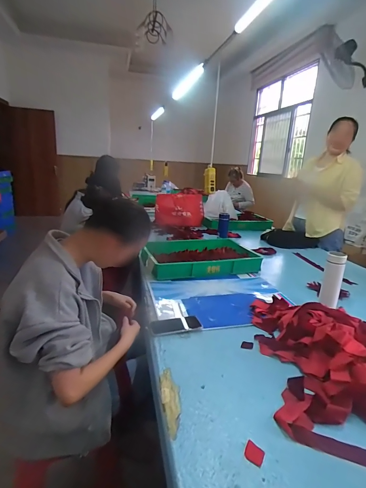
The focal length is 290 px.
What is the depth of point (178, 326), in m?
0.920
